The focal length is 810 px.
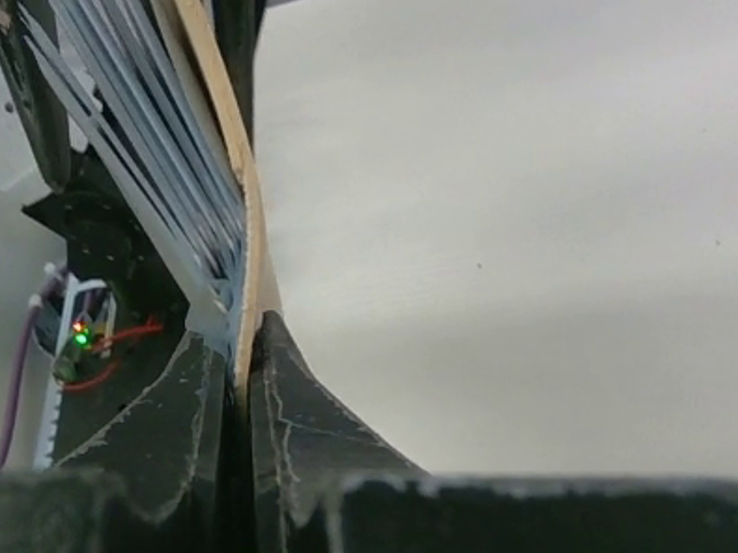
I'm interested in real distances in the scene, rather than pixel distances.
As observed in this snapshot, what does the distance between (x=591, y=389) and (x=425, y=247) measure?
130 mm

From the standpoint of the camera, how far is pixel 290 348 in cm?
12.1

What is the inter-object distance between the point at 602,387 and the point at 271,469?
378mm

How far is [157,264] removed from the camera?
470mm

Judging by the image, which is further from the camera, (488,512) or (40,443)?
(40,443)

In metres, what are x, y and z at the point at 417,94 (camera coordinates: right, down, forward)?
(0.033, -0.130, 0.579)

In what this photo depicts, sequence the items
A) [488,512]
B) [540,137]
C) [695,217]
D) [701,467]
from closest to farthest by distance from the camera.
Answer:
1. [488,512]
2. [701,467]
3. [695,217]
4. [540,137]

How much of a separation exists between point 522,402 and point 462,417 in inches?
1.24

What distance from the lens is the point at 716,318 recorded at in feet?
1.45

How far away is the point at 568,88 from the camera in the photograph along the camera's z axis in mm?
549

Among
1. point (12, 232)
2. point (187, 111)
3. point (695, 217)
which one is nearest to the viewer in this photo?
point (187, 111)

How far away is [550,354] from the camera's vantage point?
1.476 ft

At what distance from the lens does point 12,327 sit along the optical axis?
1.785 feet

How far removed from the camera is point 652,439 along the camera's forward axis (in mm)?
414

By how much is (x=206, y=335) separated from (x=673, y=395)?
1.141 feet

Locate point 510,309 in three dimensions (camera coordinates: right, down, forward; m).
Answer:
(0.077, 0.018, 0.469)

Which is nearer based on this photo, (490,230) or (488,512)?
(488,512)

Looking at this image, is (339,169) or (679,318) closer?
(679,318)

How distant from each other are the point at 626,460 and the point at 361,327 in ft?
0.52

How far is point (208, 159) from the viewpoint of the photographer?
128 mm

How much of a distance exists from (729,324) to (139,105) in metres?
0.38

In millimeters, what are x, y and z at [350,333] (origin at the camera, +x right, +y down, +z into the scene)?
(-13, 33, 484)

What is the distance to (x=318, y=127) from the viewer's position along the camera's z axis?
584 millimetres
